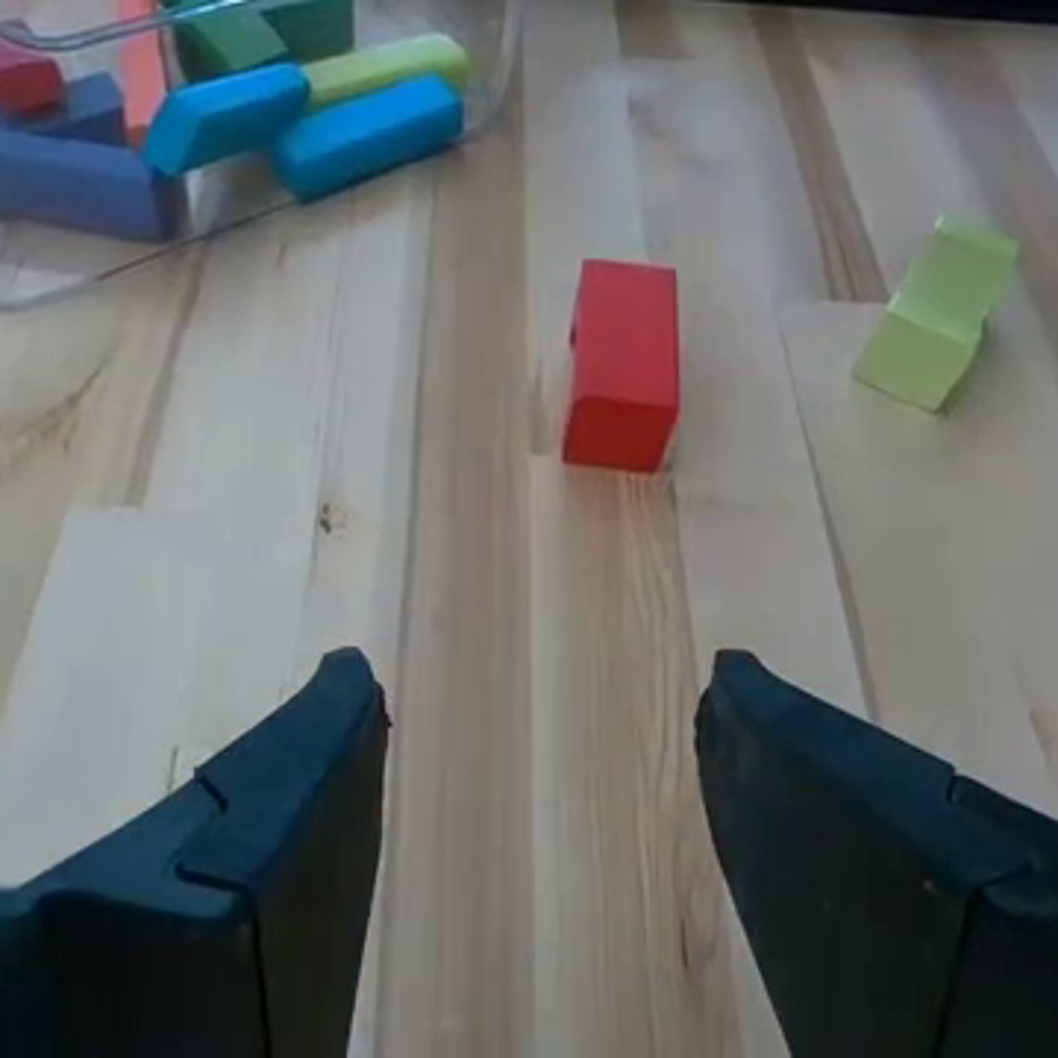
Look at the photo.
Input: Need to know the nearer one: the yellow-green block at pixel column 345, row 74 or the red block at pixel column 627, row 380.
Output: The red block is the nearer one.
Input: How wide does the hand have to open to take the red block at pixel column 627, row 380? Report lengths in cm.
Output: The red block at pixel column 627, row 380: about 2.9 cm.
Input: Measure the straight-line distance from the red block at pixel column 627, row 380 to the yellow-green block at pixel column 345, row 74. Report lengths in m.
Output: Close to 0.188 m.
